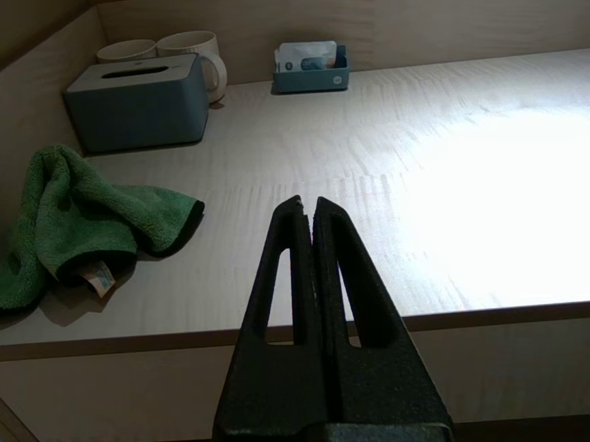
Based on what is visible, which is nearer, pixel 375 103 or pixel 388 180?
pixel 388 180

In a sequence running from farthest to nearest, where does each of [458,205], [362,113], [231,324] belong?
[362,113]
[458,205]
[231,324]

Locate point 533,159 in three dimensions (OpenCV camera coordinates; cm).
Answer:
(25.8, -6.6, 49.6)

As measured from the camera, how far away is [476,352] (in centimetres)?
36.4

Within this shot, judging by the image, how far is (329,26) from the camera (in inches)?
27.88

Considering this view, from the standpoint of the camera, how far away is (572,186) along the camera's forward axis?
452mm

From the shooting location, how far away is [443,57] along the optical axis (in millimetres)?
748

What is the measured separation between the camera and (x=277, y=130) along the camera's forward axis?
60.4 centimetres

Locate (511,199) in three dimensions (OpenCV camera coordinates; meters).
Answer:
(0.208, -0.020, 0.441)

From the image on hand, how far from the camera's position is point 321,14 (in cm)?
69.6

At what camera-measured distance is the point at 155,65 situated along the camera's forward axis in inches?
22.78

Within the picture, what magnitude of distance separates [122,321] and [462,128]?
0.45 metres

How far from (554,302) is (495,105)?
1.171 feet

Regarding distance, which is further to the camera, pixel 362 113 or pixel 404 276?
pixel 362 113

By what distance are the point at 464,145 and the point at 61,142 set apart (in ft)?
1.57

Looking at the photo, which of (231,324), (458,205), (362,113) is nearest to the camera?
(231,324)

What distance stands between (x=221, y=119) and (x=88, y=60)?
0.20 meters

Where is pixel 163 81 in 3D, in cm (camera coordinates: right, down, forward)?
(-15.9, -16.7, 52.6)

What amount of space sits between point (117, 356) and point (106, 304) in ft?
0.15

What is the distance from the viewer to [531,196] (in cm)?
44.4

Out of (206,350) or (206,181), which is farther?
(206,181)

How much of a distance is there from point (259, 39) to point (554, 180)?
47.4 cm

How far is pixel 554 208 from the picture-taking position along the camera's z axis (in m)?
0.43
